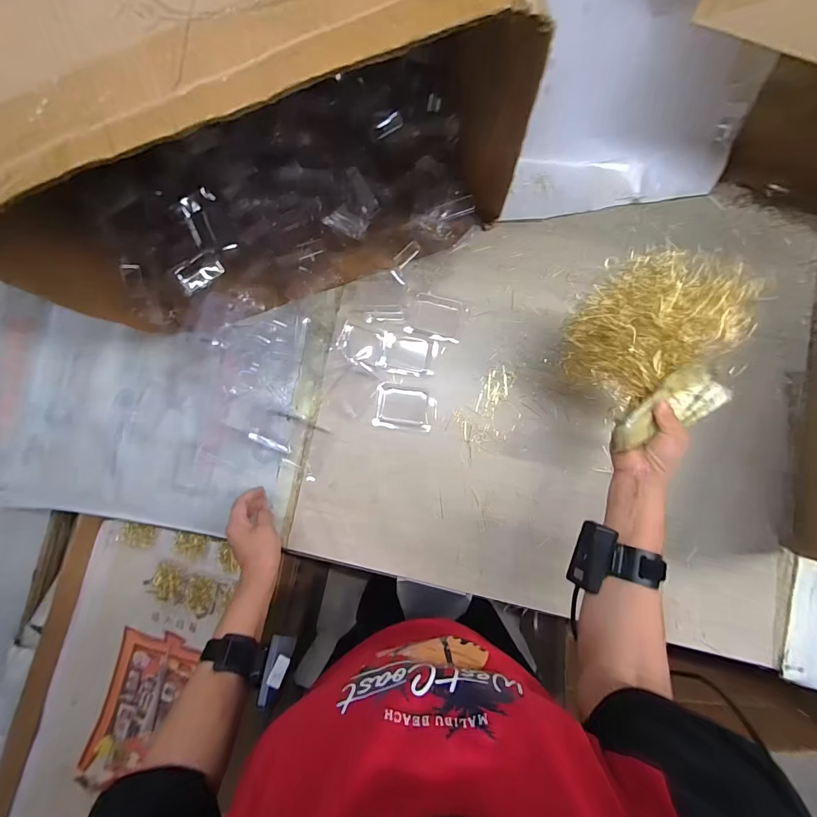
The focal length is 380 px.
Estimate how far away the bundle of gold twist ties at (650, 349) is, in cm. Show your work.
Opposite edges: (645, 252), (643, 444)
True size: about 20.3 cm
Size in pixels = sqrt((645 - 643)^2 + (444 - 252)^2) = 192 px
Distance = focal length * true size / size in pixels = 380 * 20.3 / 192 = 40.2 cm
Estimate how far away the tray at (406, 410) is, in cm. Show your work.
Opposite edges: (376, 403), (434, 413)
True size: about 9.2 cm
Size in pixels = sqrt((434 - 376)^2 + (413 - 403)^2) = 59 px
Distance = focal length * true size / size in pixels = 380 * 9.2 / 59 = 59.3 cm
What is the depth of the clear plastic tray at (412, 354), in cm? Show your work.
Opposite edges: (381, 354), (435, 354)
True size: about 8.5 cm
Size in pixels = 435 - 381 = 54 px
Distance = focal length * true size / size in pixels = 380 * 8.5 / 54 = 59.8 cm
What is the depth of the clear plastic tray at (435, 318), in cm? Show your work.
Opposite edges: (406, 311), (461, 323)
True size: about 8.9 cm
Size in pixels = sqrt((461 - 406)^2 + (323 - 311)^2) = 56 px
Distance = focal length * true size / size in pixels = 380 * 8.9 / 56 = 60.4 cm
